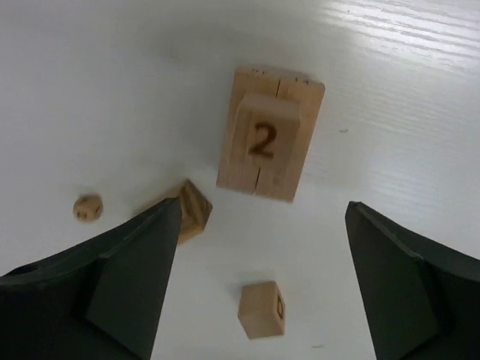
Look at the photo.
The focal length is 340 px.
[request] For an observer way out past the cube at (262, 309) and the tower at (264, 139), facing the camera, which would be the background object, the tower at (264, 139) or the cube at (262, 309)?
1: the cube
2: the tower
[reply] 2: the tower
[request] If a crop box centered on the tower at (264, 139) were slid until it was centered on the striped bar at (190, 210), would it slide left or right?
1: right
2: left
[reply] 2: left
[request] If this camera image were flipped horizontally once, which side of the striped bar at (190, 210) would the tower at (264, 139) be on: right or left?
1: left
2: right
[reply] 1: left
